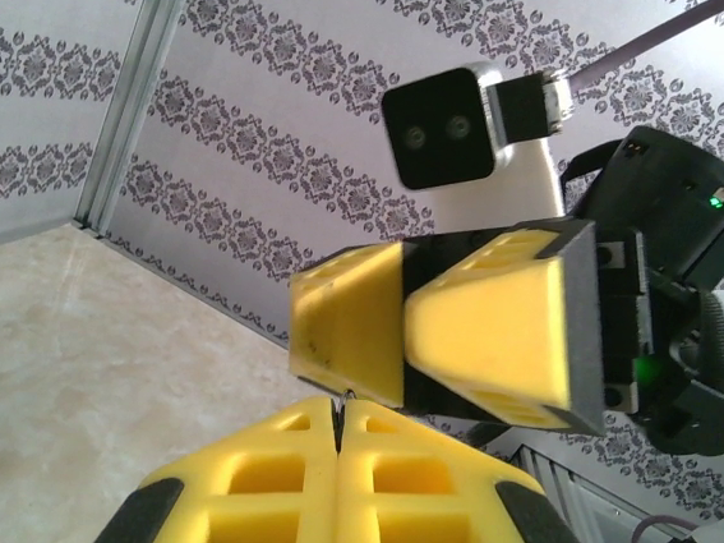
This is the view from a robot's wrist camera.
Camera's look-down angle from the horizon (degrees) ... 19°
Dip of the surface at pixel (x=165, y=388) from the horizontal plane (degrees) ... 0°
